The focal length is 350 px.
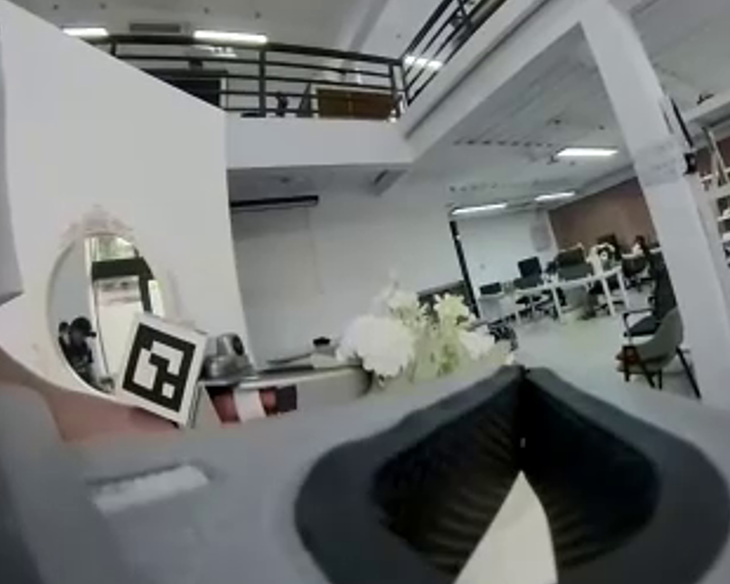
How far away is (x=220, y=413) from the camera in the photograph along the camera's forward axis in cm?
30.1

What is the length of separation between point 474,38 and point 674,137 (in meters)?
1.718

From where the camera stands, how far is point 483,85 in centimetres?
226.0

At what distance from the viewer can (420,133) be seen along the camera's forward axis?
129.24 inches

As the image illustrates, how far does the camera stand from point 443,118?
9.382 feet

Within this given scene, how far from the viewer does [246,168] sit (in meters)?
3.153

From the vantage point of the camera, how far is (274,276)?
4241 mm

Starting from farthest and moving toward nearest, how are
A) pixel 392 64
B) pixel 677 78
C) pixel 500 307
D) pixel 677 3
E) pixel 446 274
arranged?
1. pixel 500 307
2. pixel 446 274
3. pixel 392 64
4. pixel 677 78
5. pixel 677 3

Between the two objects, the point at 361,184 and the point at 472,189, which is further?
the point at 472,189

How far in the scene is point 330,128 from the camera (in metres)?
3.358

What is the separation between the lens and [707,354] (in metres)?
1.257

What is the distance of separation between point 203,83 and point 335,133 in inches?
55.22

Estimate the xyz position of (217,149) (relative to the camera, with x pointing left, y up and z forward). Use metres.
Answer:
(0.681, 0.582, 1.570)

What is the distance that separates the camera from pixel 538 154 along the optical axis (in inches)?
150.28

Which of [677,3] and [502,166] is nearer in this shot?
[677,3]

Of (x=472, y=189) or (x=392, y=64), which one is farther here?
(x=472, y=189)

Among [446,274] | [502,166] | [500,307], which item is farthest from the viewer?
[500,307]

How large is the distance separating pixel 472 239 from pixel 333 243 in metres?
2.118

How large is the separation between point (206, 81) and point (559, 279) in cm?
541.9

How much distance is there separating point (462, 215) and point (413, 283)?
142.4 cm

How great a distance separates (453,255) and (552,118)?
241.8 cm

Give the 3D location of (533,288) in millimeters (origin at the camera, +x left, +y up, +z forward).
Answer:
(-2625, -32, 5320)

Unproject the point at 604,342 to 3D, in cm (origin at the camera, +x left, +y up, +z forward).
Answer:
(-291.3, -80.7, 390.8)
